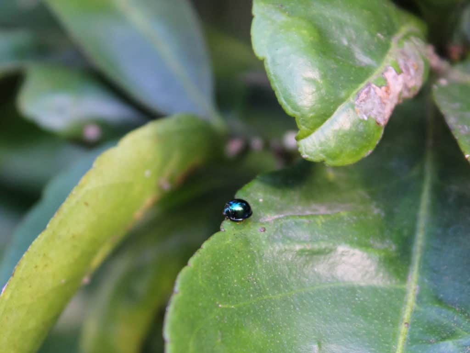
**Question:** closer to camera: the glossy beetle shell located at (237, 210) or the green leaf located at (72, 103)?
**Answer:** the glossy beetle shell

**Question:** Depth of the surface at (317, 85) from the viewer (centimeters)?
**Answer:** 8.3 centimeters

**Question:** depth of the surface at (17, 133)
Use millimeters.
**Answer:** 145 millimeters

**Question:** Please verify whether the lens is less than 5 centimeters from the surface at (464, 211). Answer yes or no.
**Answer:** no

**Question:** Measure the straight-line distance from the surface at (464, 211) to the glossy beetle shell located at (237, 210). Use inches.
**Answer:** 1.2 inches

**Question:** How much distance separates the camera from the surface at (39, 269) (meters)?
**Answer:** 0.089 meters

